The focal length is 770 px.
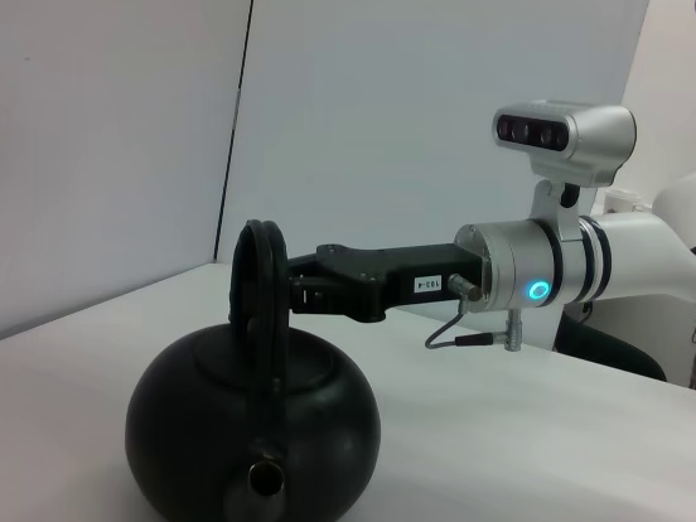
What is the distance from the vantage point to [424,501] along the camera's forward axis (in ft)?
1.550

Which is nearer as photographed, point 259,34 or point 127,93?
point 127,93

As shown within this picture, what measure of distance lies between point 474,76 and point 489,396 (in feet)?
1.129

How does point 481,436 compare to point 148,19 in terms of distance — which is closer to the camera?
point 481,436

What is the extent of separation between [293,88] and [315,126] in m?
0.049

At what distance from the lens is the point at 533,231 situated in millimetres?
483

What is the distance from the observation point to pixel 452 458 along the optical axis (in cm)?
53.7

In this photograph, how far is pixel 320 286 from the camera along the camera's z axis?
1.435 ft

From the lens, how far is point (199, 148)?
32.58 inches

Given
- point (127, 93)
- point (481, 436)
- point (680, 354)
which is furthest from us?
point (680, 354)

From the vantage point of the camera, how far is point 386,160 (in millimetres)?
853

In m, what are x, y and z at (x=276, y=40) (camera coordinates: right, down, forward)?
(-0.079, -0.245, 0.863)

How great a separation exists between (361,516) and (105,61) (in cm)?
42.3

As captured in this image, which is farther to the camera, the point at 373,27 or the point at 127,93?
the point at 373,27

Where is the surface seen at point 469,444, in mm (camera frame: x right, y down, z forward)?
(89, 135, 563)

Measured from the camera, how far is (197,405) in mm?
364

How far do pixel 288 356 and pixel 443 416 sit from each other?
0.255m

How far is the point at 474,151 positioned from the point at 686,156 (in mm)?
1430

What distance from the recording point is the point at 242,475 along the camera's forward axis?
1.150 ft

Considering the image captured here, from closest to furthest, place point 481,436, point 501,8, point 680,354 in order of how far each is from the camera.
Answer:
point 481,436 < point 501,8 < point 680,354

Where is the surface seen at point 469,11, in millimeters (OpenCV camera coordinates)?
(125, -256, 801)

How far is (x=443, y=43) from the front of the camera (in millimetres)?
814

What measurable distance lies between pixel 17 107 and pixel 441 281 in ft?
1.089
